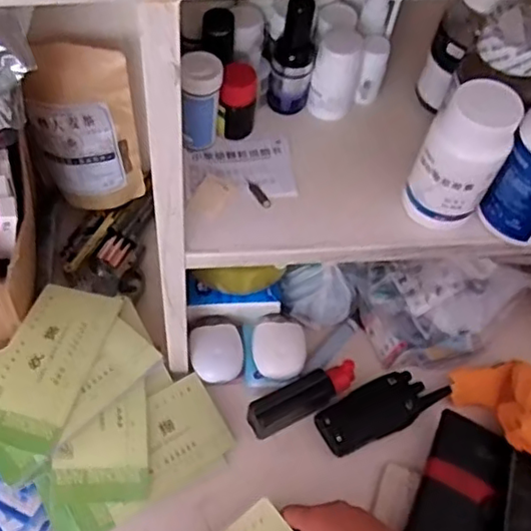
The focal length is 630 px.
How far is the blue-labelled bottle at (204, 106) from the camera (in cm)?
47.8
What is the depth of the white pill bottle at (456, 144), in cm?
43.3
